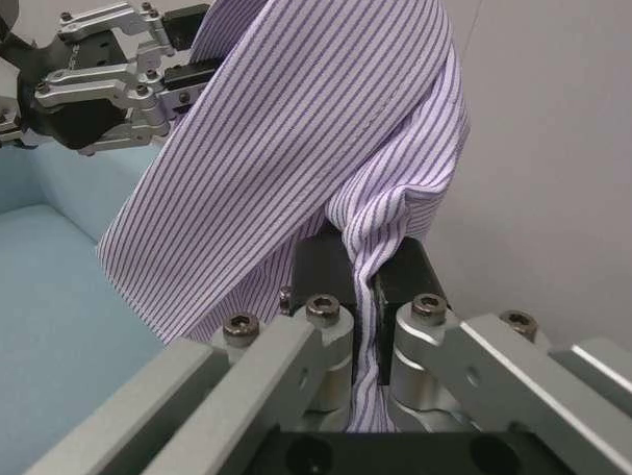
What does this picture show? Two metal robot grippers are handling a piece of purple and white striped fabric.
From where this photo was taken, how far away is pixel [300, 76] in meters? 0.163 m
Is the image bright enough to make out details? Yes, it is evenly lit and clear.
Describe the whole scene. A light purple fabric with dark stripes hangs between two robot grippers, one at the bottom of the view and one at the upper left. The near gripper has its dark pads on either side of a bunched part of the fabric. Behind them are a plain pale grey surface and a light blue surface on the left.
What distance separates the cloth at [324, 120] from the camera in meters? 0.166 m
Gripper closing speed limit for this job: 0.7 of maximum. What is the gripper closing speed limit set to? 0.7 of maximum
